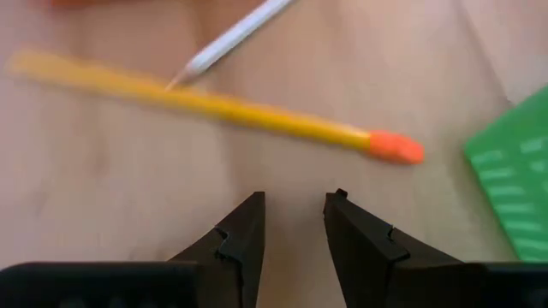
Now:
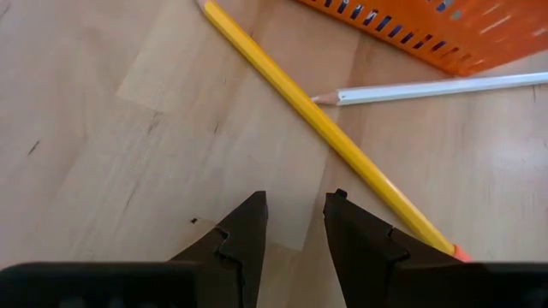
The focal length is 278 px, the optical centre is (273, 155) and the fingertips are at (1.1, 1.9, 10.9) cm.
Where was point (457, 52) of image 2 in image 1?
out of view
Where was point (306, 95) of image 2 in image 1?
[166, 82]
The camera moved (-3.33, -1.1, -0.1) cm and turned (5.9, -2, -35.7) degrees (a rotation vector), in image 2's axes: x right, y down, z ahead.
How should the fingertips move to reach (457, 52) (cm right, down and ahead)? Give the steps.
Same point in image 1: out of view, so can't triangulate
Depth by eye ≈ 12.8 cm
Right of the camera = (x − centre x) × depth / focal length = (457 − 273) × 12.8 / 278 = 8.5 cm
Down from the camera = (y − centre y) × depth / focal length = (52 − 155) × 12.8 / 278 = -4.7 cm
From the fingertips = (right, down, depth) − fingertips = (8.5, -4.7, 12.8) − (1.1, 1.9, 10.9) = (7.4, -6.6, 1.9) cm
Between the fingers? no
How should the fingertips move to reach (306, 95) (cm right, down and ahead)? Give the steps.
Same point in image 1: (166, 82)
Lens distortion: small
Corrected for the turn = (166, 82) rotated by (-5.9, 2, 35.7) degrees = (231, 67)
Shift in x = 231 − 306 = -75 px
Pixels from centre = 231 − 273 = -42 px
Depth = (focal length × move right − pixels from centre × move ahead) / shift = (278 × (-3.33) − (-42) × (-0.1)) / (-75) = (-925.74 − 4.2) / (-75) = -929.94 / (-75) = 12.4 cm
Right of the camera = (x − centre x) × depth / focal length = (306 − 273) × 12.4 / 278 = 1.5 cm
Down from the camera = (y − centre y) × depth / focal length = (95 − 155) × 12.4 / 278 = -2.7 cm
From the fingertips = (right, down, depth) − fingertips = (1.5, -2.7, 12.4) − (1.1, 1.9, 10.9) = (0.4, -4.6, 1.5) cm
Between the fingers? no
